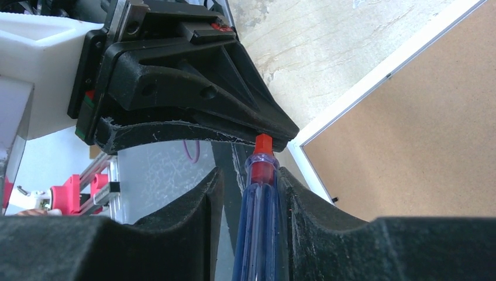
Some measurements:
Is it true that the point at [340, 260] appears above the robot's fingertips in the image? No.
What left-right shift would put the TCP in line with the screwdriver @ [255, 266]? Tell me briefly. Roughly 0.3 cm to the right.
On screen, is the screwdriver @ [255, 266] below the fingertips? Yes.
